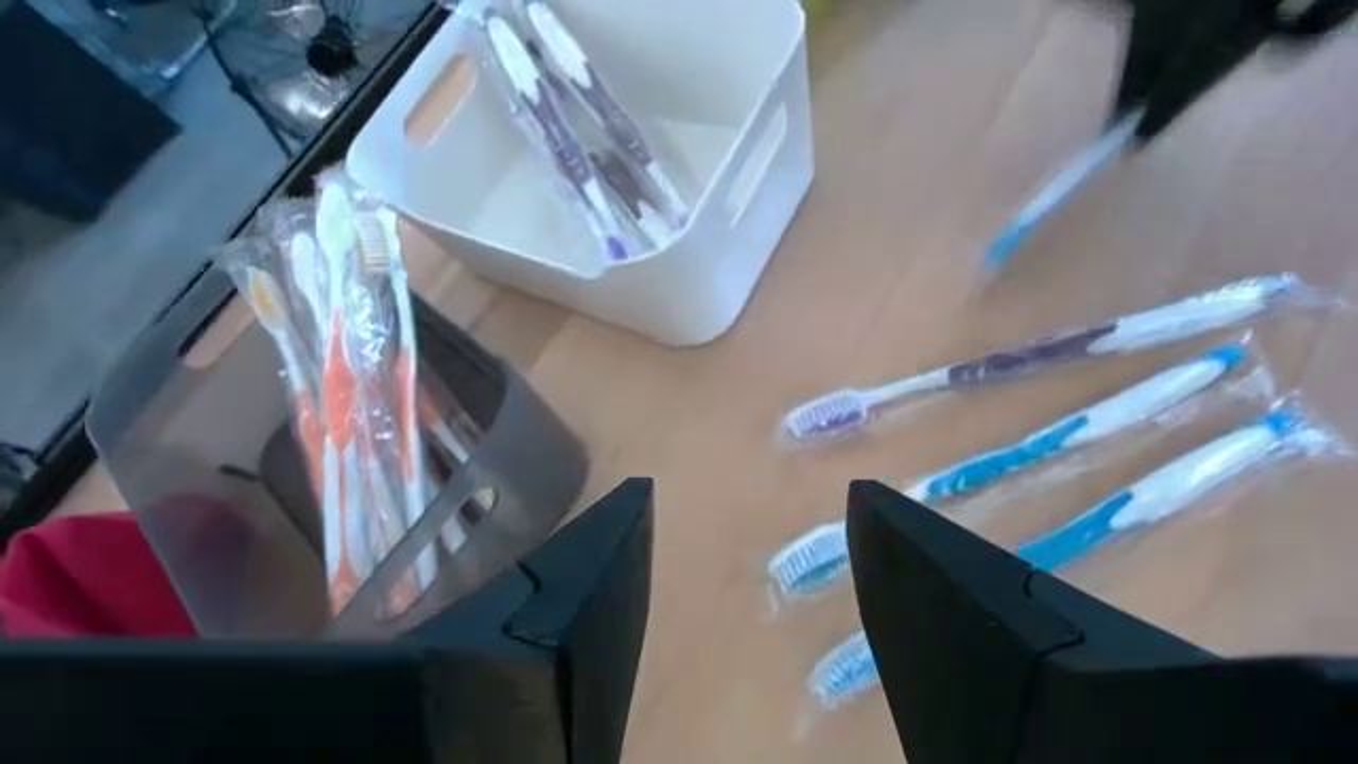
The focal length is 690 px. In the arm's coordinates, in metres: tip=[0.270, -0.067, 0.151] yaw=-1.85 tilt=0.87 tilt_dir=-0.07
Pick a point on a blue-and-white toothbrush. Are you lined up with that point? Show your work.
Blue-and-white toothbrush: pixel (1157, 497)
Where the gripper would land, going straight down: (824, 647)
Gap right in the image ≈ 0.116 m
Gap up in the image ≈ 0.042 m
Image right, in the arm's axes = (cos(yaw), sin(yaw)) = (cos(-1.85), sin(-1.85)) = (-0.276, -0.961)
Image up, in the arm's axes = (-sin(yaw), cos(yaw)) = (0.961, -0.276)
Move = gap right × image right + gap up × image up = 0.116 × (-0.276, -0.961) + 0.042 × (0.961, -0.276) = (0.008, -0.123) m
Goal = tip + move = (0.270, -0.067) + (0.008, -0.123) = (0.278, -0.190) m
Length of the move = √(0.008² + (-0.123)²) = 0.123 m
Lined up (within 0.02 m)? 0.123 ≥ 0.02, so no
